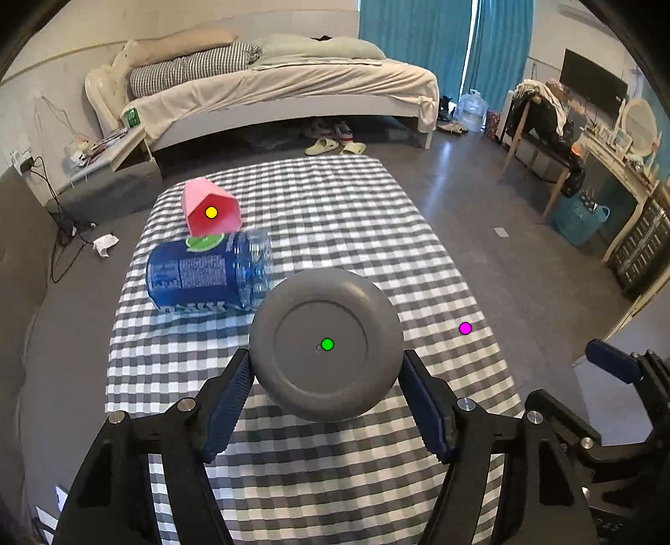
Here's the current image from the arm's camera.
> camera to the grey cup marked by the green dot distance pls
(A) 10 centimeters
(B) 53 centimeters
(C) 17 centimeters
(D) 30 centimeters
A
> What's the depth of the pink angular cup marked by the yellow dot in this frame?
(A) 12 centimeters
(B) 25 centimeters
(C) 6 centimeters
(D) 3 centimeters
B
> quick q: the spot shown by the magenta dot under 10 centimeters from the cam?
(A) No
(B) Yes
A
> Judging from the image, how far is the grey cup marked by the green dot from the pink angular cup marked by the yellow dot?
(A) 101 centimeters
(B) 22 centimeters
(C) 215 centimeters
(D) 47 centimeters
B
